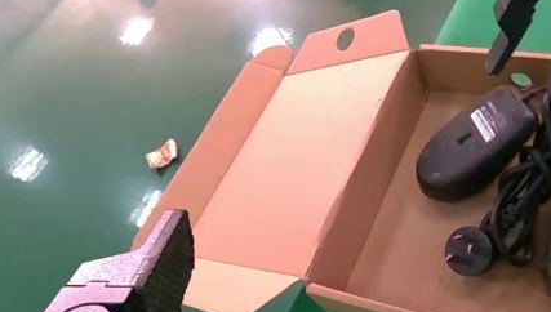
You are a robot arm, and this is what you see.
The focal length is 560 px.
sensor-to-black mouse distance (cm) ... 40.7
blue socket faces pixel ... not in view
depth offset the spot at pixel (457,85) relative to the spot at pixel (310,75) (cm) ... -8.7
